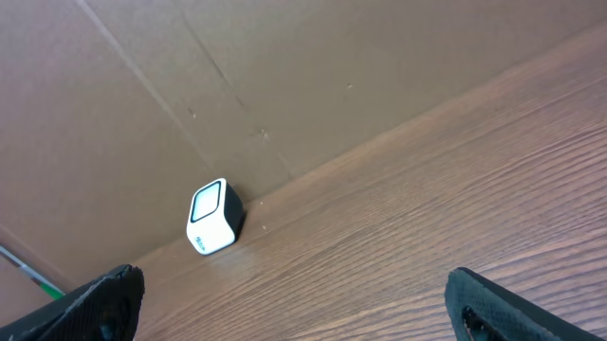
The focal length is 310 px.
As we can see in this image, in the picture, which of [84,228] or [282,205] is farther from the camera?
[84,228]

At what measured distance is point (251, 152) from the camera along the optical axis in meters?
0.651

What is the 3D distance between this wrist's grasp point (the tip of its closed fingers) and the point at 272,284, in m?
0.340

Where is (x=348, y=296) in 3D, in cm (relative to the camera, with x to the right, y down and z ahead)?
(5.1, 13.5, 32.7)

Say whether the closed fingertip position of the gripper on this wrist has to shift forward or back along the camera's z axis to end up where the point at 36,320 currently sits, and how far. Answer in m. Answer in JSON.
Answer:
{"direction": "back", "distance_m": 0.036}

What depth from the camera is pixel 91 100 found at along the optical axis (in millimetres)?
625

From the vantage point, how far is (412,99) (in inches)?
22.56

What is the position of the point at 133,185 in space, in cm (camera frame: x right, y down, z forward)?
(-39.2, 3.7, 71.6)

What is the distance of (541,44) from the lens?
0.516m

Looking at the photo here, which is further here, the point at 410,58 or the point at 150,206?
the point at 150,206

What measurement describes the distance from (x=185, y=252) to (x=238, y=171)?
20.9 centimetres

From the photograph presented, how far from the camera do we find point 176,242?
0.741 m

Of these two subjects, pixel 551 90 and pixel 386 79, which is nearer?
pixel 551 90

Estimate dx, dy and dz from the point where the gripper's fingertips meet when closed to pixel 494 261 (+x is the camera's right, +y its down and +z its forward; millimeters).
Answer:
(171, 47, 174)

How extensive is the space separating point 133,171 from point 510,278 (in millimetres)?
718

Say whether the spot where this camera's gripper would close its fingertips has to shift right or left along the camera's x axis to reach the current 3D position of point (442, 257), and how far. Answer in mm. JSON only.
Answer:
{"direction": "right", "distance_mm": 140}

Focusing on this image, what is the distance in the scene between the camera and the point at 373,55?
54.4 cm

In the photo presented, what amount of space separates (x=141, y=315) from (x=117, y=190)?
0.322m

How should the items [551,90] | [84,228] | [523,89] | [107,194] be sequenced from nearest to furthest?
[551,90] → [523,89] → [107,194] → [84,228]

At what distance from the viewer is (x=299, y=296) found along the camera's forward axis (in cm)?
36.6

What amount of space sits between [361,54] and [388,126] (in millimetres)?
147

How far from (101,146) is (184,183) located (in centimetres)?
19.7

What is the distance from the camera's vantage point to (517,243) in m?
0.271

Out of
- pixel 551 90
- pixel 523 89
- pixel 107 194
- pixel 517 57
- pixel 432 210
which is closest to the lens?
pixel 432 210

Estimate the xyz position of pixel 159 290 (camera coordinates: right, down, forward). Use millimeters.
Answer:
(-268, 231, 581)

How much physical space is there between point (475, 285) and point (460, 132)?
43.6cm

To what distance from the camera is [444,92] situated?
1.845 feet
